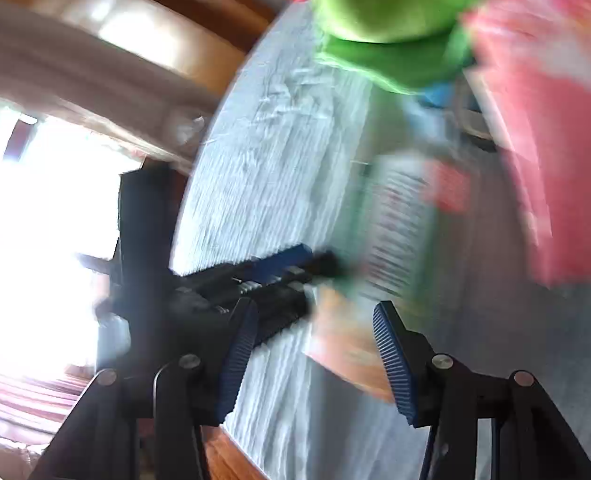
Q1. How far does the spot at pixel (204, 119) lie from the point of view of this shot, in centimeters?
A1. 116.4

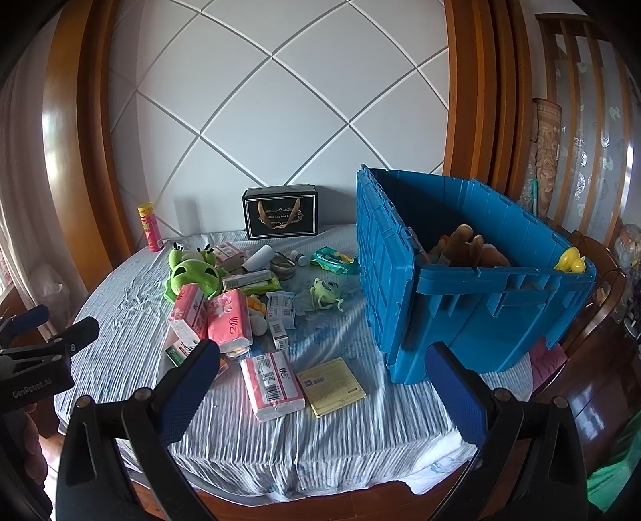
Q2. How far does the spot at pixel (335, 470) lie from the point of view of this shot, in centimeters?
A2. 33.2

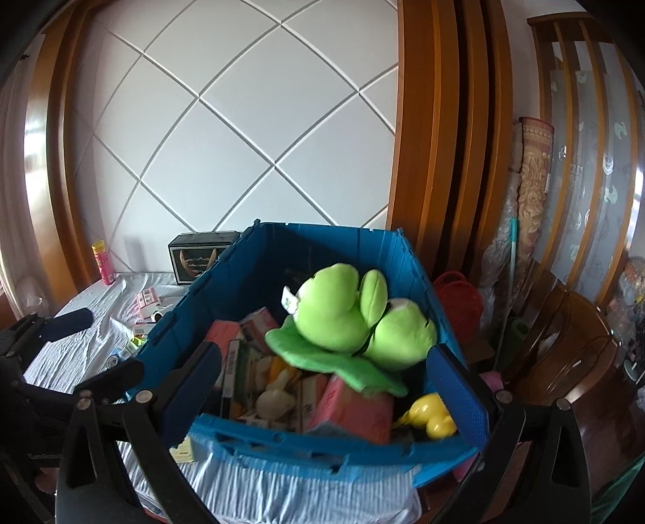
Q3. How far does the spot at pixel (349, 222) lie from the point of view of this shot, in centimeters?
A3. 95.7

